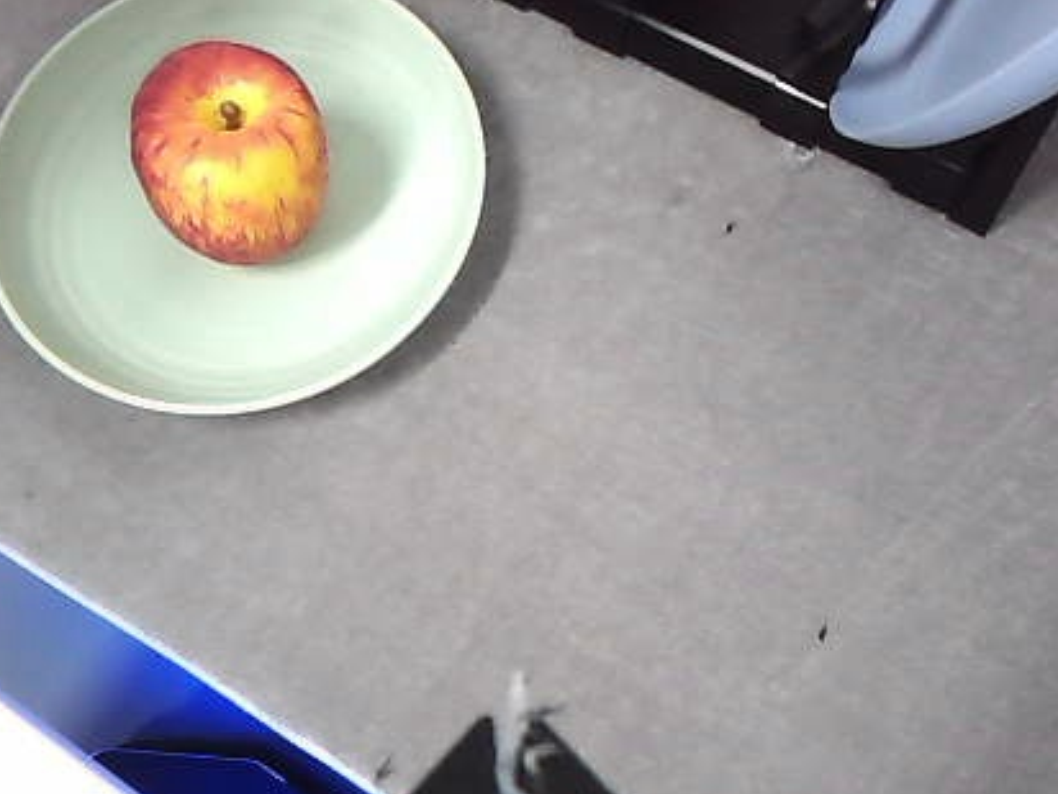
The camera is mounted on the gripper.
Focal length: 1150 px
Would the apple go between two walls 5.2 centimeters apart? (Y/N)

N

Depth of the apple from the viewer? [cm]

40.4 centimeters

